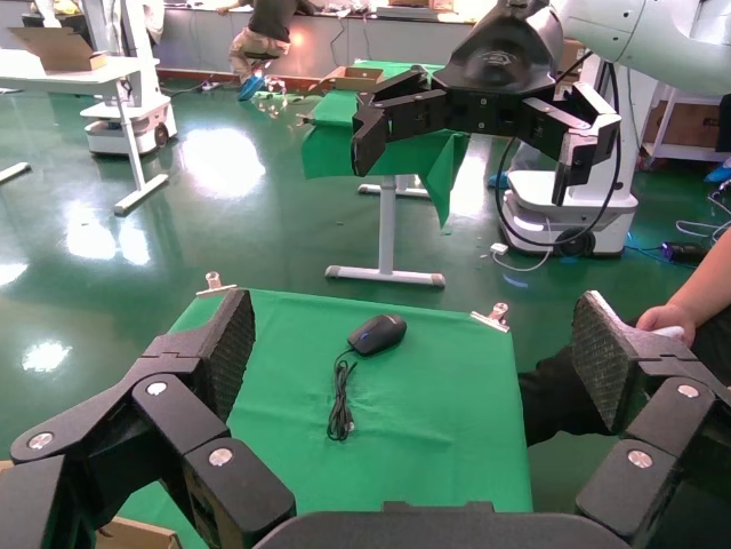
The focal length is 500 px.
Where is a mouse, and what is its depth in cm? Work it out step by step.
Position in the image: (376, 334)
Edges: (350, 348), (403, 321)
Size in the image = √((403 − 350)² + (348 − 321)²) = 59 px
True size ≈ 10.8 cm
Depth = focal length × true size / size in the image = 500 × 10.8 / 59 = 91.5 cm
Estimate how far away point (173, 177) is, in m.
2.759
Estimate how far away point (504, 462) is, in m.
0.704
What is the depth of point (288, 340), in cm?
88.3
